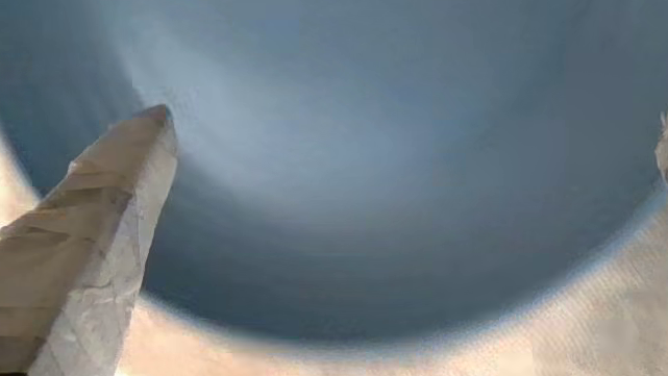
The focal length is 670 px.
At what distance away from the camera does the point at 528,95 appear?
0.460 feet

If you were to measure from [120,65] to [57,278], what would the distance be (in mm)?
129

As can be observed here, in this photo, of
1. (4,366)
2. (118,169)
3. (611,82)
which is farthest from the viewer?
(611,82)

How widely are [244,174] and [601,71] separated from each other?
0.093 metres

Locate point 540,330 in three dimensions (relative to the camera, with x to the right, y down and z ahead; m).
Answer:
(0.047, 0.033, 0.152)

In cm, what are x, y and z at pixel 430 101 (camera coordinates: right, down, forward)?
(2.2, -2.0, 15.1)

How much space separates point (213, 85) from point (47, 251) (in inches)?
4.16

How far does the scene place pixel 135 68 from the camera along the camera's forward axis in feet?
0.652

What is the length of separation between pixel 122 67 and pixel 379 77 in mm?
85

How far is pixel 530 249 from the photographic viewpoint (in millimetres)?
140

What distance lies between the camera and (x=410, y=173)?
15.5cm

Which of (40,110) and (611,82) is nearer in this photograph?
(611,82)

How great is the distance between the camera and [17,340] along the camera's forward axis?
3.00 inches

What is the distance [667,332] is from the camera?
0.133 m

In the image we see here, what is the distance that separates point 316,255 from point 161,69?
0.074m

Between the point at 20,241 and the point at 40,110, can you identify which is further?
the point at 40,110

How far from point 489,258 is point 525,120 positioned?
31mm

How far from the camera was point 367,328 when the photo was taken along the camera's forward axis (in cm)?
15.8

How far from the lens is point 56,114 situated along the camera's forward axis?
20.3 cm

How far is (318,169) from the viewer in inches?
6.64

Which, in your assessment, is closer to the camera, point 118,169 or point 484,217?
point 118,169

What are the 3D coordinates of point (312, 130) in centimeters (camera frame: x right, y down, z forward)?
(-0.5, -1.4, 17.0)

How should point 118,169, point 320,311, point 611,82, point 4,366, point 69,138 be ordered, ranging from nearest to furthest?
point 4,366
point 118,169
point 611,82
point 320,311
point 69,138
